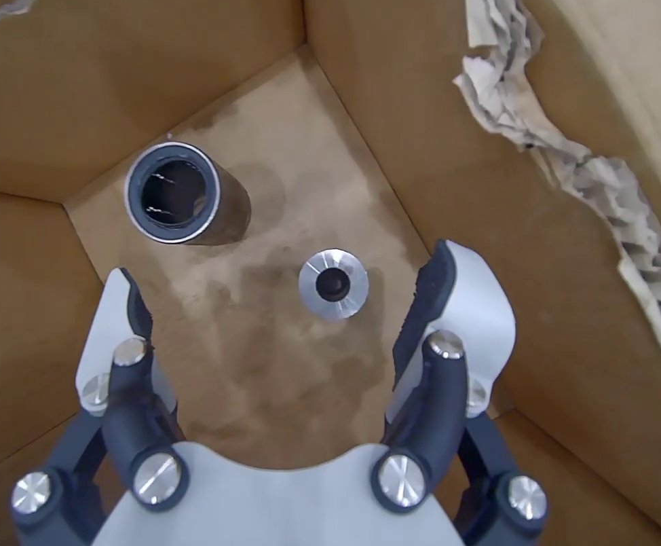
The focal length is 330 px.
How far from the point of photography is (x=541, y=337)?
141 millimetres

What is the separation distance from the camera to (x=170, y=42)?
0.145 m

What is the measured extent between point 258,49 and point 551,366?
0.231m

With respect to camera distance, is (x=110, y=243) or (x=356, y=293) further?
(x=110, y=243)

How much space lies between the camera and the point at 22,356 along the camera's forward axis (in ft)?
0.462

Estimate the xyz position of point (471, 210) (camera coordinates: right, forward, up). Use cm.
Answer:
(5.7, 13.8, 2.6)

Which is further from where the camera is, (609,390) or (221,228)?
(221,228)

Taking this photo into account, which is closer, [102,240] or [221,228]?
[221,228]

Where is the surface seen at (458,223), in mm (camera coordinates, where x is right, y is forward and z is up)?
(59, 156, 24)

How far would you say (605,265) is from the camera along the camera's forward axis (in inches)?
3.33

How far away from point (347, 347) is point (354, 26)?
0.183m

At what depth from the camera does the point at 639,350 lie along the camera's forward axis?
3.51 inches

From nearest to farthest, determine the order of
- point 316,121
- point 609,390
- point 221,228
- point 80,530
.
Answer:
point 80,530 → point 609,390 → point 221,228 → point 316,121

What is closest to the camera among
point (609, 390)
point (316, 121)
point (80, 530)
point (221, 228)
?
point (80, 530)

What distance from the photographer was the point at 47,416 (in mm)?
141

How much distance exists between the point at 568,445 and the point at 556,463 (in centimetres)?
1.1

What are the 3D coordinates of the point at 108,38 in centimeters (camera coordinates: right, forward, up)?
(-9.9, 12.3, 10.5)

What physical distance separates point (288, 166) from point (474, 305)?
0.164 metres

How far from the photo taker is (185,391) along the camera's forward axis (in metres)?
0.228

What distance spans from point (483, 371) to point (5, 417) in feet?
0.613

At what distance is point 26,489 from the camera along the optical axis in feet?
0.196

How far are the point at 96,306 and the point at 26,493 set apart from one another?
0.582 feet

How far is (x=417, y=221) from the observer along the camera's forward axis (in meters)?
0.210
